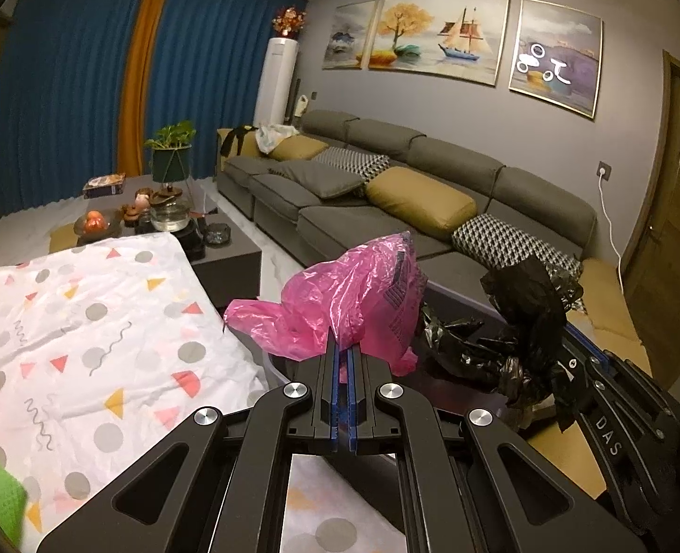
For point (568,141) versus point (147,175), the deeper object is point (147,175).
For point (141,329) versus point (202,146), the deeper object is point (202,146).
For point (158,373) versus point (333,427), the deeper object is point (158,373).
